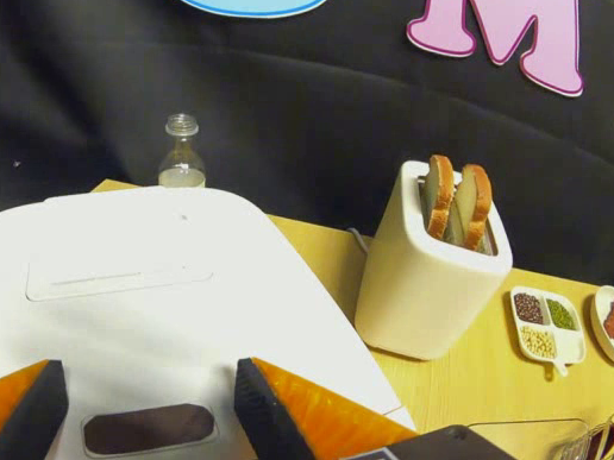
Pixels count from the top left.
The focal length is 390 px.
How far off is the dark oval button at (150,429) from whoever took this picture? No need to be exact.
Around 13 centimeters

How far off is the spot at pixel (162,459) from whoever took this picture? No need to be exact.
Around 12 centimeters

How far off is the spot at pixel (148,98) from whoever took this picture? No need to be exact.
Around 54 centimeters

